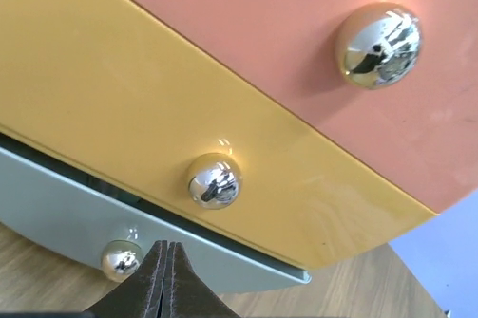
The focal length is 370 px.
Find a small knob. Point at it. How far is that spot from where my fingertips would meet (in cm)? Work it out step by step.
Where the fingertips would meet: pixel (169, 250), depth ~ 14.9 cm
Small knob: pixel (379, 37), depth ~ 9.5 cm
Forward = object depth - fingertip depth = 9.5 - 14.9 = -5.4 cm
Right of the fingertips ~ 5.7 cm
Down from the fingertips ~ -6.2 cm
Total distance = sqrt(forward**2 + right**2 + down**2) = sqrt((-5.4)**2 + 5.7**2 + (-6.2)**2) = 10.0 cm
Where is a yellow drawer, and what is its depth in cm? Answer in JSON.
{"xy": [47, 57], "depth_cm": 12.0}
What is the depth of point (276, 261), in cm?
21.3
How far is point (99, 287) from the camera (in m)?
0.251
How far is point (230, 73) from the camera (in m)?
0.116
